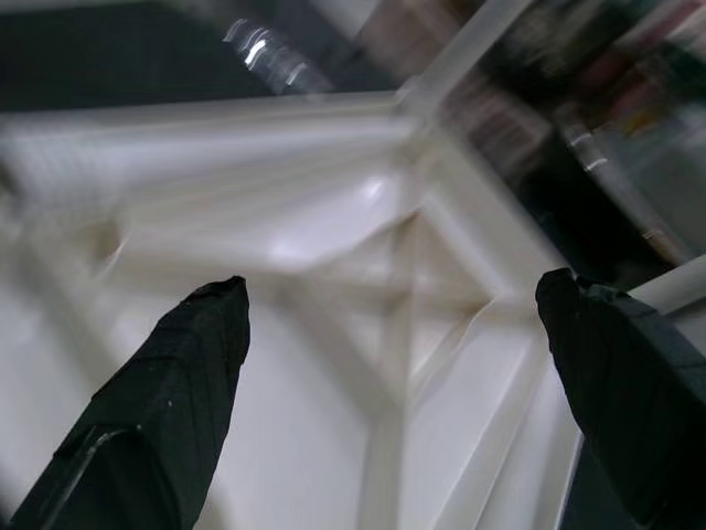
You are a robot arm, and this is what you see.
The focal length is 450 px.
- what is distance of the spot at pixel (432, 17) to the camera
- Close to 92.2cm.
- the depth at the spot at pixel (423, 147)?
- Looks like 43.2cm.
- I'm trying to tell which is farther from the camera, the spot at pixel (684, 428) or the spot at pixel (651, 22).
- The spot at pixel (651, 22), I'd say.
